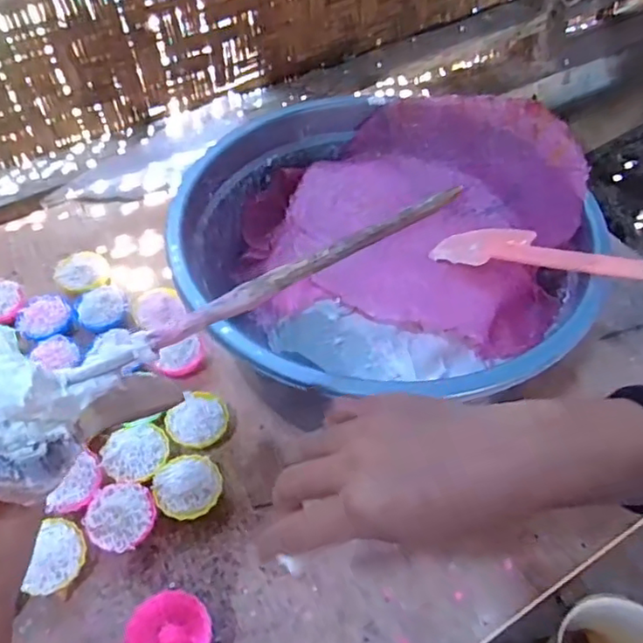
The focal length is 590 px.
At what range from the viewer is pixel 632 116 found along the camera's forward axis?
1.234 m

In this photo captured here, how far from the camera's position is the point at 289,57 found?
1.026 m

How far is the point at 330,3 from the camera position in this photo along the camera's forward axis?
991 millimetres

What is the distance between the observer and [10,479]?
24.3cm

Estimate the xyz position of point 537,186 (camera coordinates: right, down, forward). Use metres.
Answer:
(0.230, -0.143, 0.624)

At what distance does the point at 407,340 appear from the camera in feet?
1.872

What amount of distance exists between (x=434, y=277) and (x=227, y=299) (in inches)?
13.63

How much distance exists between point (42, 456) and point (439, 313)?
37.7 centimetres

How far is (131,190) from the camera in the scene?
83.5cm

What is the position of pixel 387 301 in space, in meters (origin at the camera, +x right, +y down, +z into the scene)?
(0.064, -0.019, 0.572)

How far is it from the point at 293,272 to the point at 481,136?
455mm

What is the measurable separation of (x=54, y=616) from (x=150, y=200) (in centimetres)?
53.2

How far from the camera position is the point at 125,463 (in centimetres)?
55.7

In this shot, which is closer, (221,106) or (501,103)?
(501,103)

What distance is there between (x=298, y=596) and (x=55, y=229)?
574mm

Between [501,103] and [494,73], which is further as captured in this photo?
[494,73]

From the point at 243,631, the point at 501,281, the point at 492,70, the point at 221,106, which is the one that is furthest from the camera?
the point at 492,70

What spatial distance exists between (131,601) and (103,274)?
0.379 meters

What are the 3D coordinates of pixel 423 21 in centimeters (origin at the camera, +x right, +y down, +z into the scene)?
(19.5, -57.5, 112.7)

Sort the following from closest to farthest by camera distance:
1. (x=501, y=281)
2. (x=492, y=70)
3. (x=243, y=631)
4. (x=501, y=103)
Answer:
(x=243, y=631) < (x=501, y=281) < (x=501, y=103) < (x=492, y=70)

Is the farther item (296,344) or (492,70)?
(492,70)

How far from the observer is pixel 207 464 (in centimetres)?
55.7

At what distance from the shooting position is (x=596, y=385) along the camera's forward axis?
646 mm
